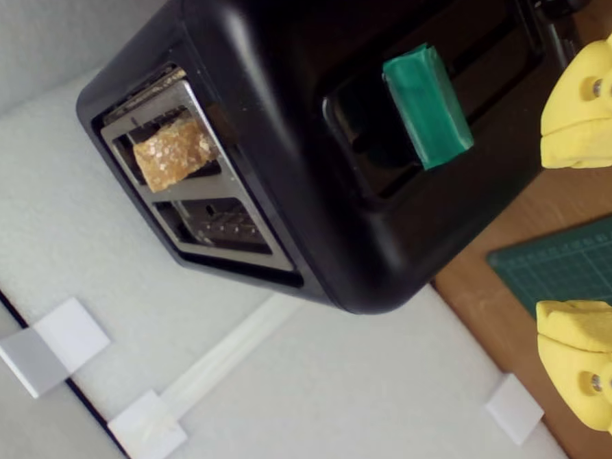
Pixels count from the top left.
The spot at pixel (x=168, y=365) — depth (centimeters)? around 62.9 centimeters
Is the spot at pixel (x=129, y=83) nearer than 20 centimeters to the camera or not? nope
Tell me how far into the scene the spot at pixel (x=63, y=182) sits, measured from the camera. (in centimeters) around 64.6 centimeters
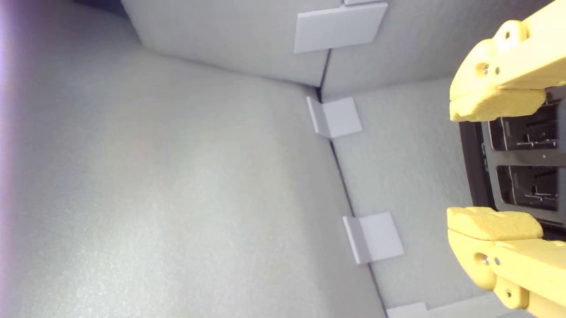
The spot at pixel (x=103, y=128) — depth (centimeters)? around 36.7 centimeters
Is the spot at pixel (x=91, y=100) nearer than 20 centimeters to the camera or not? nope
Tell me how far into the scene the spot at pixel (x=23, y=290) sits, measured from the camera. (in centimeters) around 26.4 centimeters
